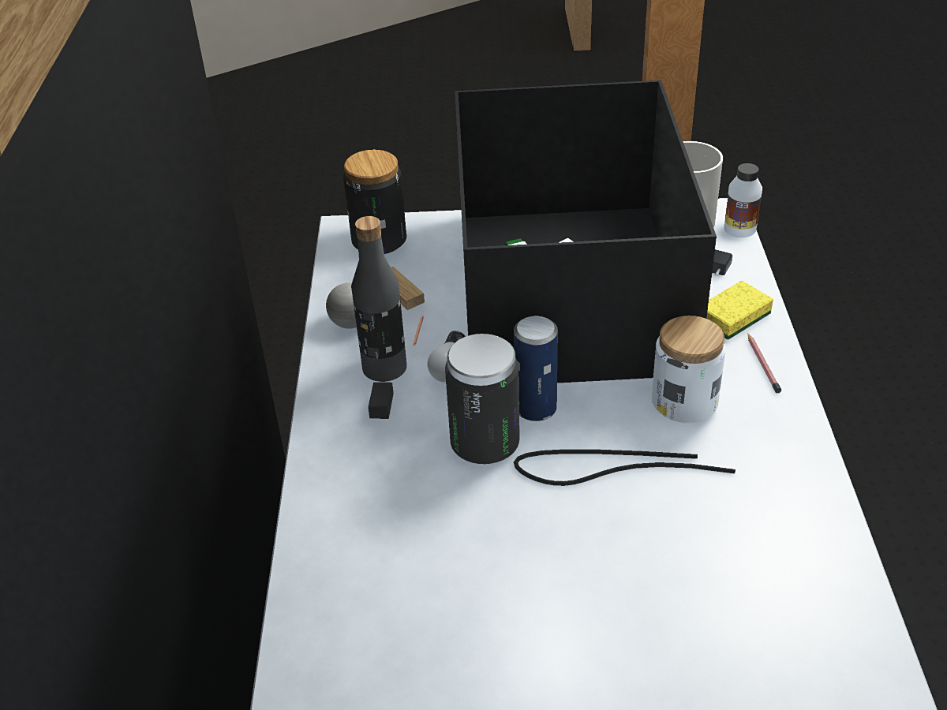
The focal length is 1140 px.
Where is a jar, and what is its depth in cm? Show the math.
Pixel: (483, 398)
Opposite edges: (480, 334), (484, 463)
Apparent size = √((484 − 480)² + (463 − 334)²) = 129 px
True size ≈ 15.7 cm
Distance = focal length × true size ÷ apparent size = 1140 × 15.7 ÷ 129 = 138.7 cm
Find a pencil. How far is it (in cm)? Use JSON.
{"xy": [764, 364], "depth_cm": 148.5}
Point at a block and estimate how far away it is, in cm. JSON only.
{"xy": [380, 400], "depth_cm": 144.1}
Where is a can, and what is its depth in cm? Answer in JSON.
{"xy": [537, 367], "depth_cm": 136.8}
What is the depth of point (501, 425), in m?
1.337
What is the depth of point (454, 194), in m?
3.456
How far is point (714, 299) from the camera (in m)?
1.565
